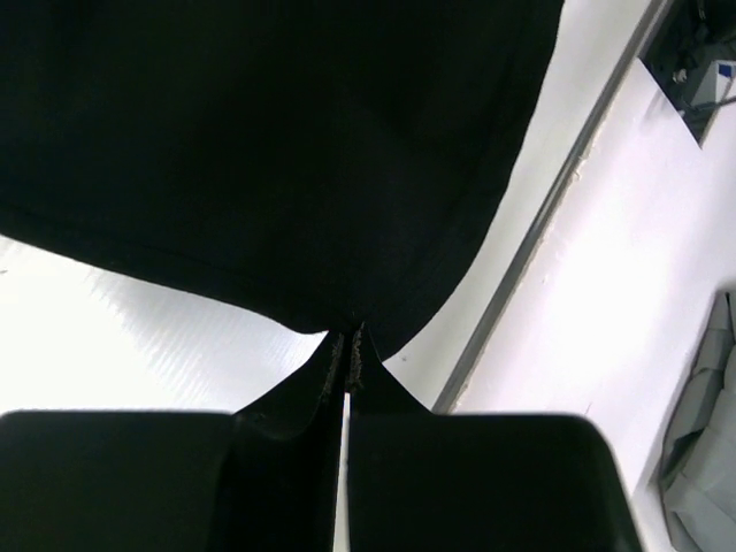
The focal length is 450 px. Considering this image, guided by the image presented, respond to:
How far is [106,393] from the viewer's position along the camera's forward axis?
0.262 meters

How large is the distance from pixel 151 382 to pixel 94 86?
165mm

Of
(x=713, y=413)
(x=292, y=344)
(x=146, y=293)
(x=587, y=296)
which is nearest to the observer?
(x=146, y=293)

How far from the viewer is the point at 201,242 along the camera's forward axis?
0.793 ft

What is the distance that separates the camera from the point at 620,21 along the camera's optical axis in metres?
0.395

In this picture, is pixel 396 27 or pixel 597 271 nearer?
pixel 396 27

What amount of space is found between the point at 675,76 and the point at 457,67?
0.279m

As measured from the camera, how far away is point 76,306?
0.823 ft

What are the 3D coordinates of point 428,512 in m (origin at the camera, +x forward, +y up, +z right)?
(0.030, -0.015, 0.004)

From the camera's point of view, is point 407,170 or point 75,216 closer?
point 75,216

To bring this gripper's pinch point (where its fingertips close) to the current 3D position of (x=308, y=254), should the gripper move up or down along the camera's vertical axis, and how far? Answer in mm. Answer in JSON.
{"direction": "up", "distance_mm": 31}

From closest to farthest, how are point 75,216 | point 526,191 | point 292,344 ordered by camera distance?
point 75,216
point 292,344
point 526,191

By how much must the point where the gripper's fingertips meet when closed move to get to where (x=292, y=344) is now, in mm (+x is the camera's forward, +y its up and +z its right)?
(155, -27, -45)

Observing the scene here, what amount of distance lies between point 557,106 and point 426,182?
0.182 meters

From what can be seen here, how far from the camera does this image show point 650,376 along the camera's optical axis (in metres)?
0.463

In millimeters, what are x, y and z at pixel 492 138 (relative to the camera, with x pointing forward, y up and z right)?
(283, 89, 78)

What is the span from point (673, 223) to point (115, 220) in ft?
1.604

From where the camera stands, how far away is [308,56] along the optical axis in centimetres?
25.3

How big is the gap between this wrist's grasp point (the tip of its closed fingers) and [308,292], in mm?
104

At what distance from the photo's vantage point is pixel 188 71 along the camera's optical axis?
0.771 feet

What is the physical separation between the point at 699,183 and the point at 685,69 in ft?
0.374

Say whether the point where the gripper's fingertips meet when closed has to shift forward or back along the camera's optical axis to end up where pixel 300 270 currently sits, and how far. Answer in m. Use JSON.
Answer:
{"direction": "forward", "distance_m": 0.102}

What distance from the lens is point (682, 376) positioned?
48.8 centimetres

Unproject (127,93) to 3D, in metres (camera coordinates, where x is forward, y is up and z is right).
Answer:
(0.228, 0.095, -0.123)

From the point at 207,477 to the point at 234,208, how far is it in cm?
23.0

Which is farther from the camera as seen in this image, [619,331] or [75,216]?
[619,331]

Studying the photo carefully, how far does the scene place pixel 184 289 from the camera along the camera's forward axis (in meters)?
0.243
